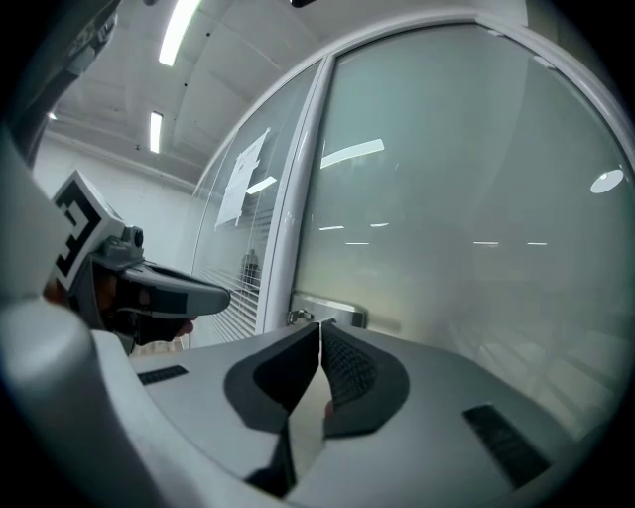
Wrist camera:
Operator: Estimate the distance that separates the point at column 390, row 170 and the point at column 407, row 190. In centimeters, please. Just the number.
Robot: 5.8
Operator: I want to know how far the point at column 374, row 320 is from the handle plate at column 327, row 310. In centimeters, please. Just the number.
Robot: 8.5
